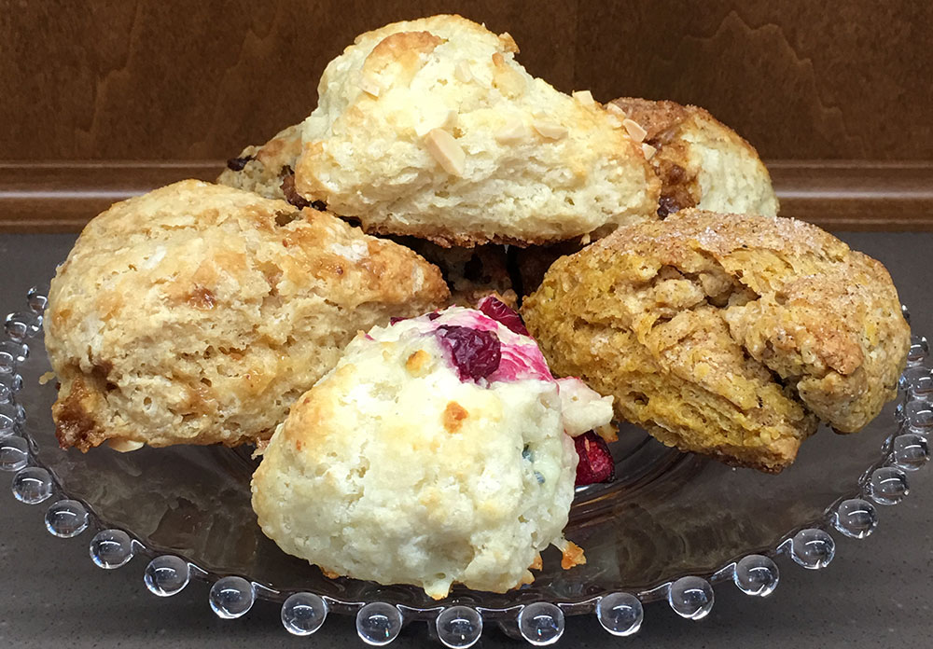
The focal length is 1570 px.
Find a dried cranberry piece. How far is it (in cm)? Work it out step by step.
Location: (471, 351)
Edges: (439, 326), (497, 368)
Span in the image = √((497 - 439)² + (368 - 326)²) = 72 px
Physical span ≈ 1.7 cm
Depth = focal length · physical span / span in the image = 1570 · 1.7 / 72 = 37.1 cm
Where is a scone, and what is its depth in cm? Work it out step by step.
Location: (214, 315)
Edges: (51, 360), (418, 256)
Span in the image = √((418 - 51)² + (360 - 256)²) = 381 px
Physical span ≈ 9.6 cm
Depth = focal length · physical span / span in the image = 1570 · 9.6 / 381 = 39.6 cm
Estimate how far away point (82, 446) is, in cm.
39.0
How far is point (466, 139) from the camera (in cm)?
41.8
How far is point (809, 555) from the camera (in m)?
0.37
